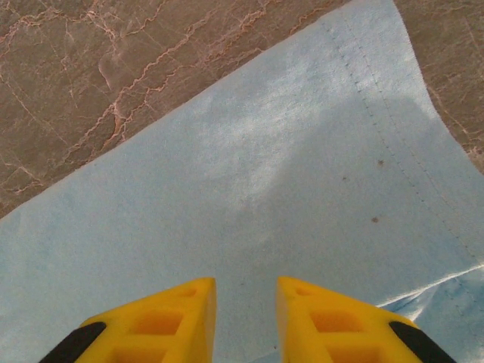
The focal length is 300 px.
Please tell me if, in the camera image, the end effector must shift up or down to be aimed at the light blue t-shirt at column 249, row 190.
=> Up.
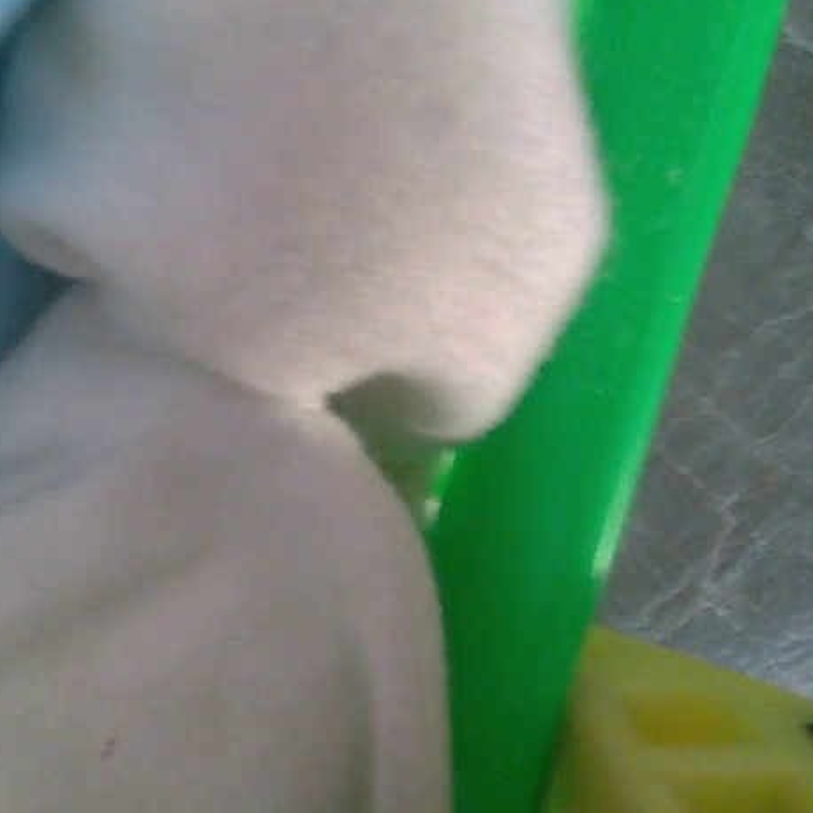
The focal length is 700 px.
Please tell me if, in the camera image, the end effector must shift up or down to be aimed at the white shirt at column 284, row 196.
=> Up.
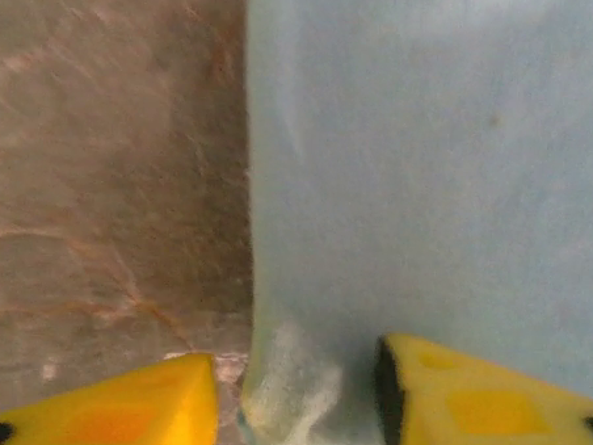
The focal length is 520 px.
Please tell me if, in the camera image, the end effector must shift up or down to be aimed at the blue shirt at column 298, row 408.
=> Down.
